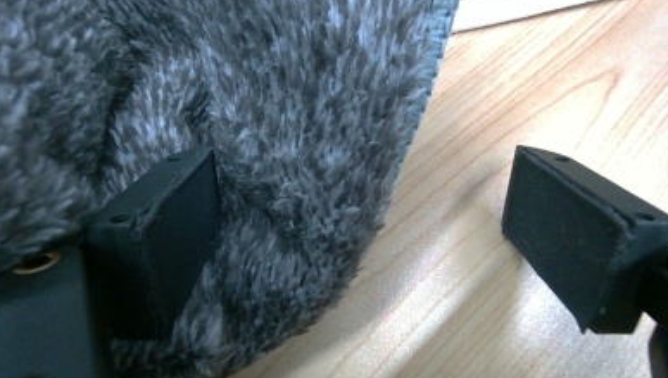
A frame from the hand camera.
Question: Guess how far point [126, 121] is from the lens. I need it in cm. Tell me briefly.
Answer: From where the picture was taken, point [126, 121] is about 10.8 centimetres away.

Question: Which sits further from the lens, point [534, 239] or point [639, 249]? Tell me briefly.
Answer: Of point [639, 249] and point [534, 239], the one sitting further away is point [534, 239].

Question: What's the straight distance from point [365, 68] over to point [482, 220] in cm? Tell me briefly.
Answer: The estimated distance from point [482, 220] to point [365, 68] is 6.8 centimetres.

